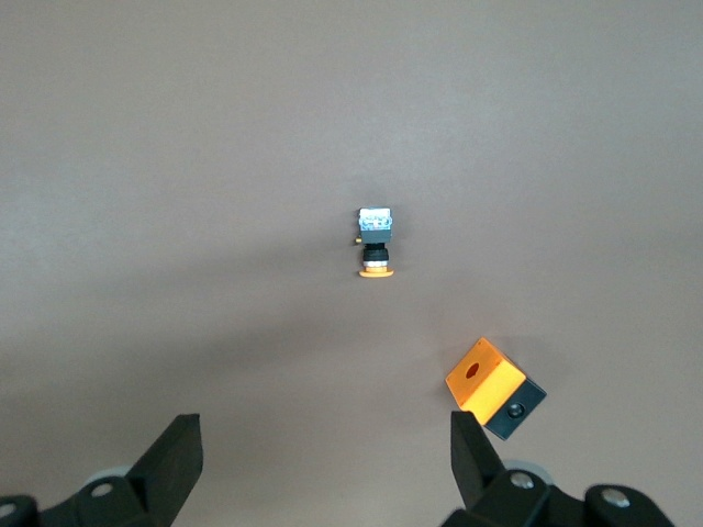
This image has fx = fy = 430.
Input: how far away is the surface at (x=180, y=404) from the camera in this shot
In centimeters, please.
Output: About 52.5 cm.
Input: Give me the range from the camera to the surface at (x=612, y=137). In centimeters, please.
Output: About 47.7 cm.
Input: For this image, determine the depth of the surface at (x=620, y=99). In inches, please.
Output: About 18.5 in.
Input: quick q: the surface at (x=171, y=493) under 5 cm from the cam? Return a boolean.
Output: False
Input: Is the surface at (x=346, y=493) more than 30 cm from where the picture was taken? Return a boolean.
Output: True
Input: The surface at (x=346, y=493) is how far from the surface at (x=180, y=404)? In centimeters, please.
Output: About 24.2 cm.
